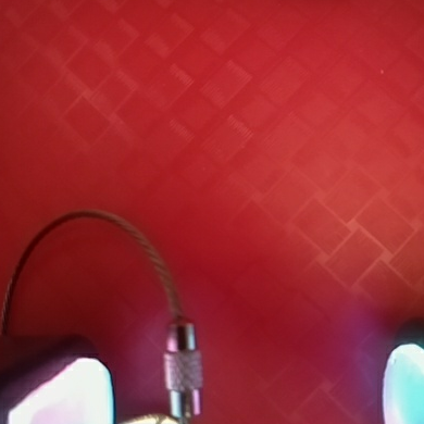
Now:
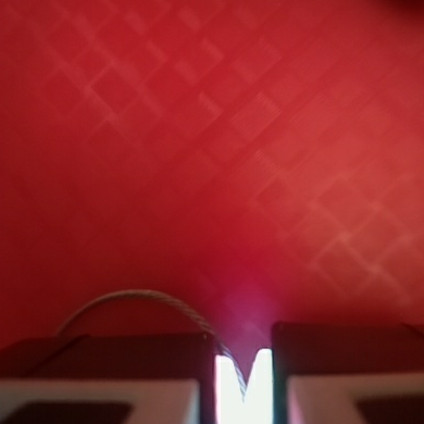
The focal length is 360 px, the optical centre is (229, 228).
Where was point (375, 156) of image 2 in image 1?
[284, 119]
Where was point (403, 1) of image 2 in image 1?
out of view
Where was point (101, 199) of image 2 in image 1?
[30, 177]
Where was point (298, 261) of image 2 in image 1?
[213, 225]
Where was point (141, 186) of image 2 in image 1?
[65, 163]
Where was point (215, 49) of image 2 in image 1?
[129, 30]
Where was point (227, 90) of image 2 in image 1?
[141, 67]
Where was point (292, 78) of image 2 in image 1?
[202, 51]
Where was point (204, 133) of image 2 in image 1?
[121, 109]
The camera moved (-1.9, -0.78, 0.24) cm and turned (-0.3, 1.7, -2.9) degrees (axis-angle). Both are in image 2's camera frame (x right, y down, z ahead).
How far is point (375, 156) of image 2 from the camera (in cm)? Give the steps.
In image 1: (284, 119)
Lens distortion: small
Corrected for the turn = (284, 119) rotated by (0.3, -1.7, 2.9) degrees = (279, 120)
Parallax in x = 279 − 375 = -96 px
Pixels from centre = 279 − 229 = 50 px
Depth = (focal length × move right − pixels from centre × move ahead) / parallax = (360 × (-1.9) − 50 × 0.24) / (-96) = (-684 − 12) / (-96) = -696 / (-96) = 7.2 cm
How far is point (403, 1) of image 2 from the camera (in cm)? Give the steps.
In image 1: out of view, so can't triangulate
Depth by eye ≈ 7.2 cm
